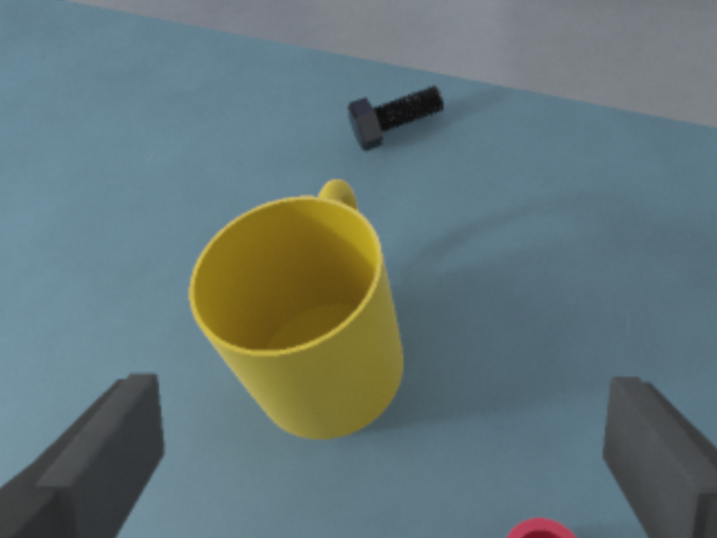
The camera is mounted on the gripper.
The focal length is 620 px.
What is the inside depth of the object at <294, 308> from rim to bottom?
~9 centimetres.
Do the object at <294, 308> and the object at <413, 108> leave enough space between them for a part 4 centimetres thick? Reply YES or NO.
YES.
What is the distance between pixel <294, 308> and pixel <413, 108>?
~17 centimetres.
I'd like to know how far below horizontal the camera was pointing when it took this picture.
~51°.
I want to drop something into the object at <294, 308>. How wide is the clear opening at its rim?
~8 centimetres.
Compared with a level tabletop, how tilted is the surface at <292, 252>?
~89°.
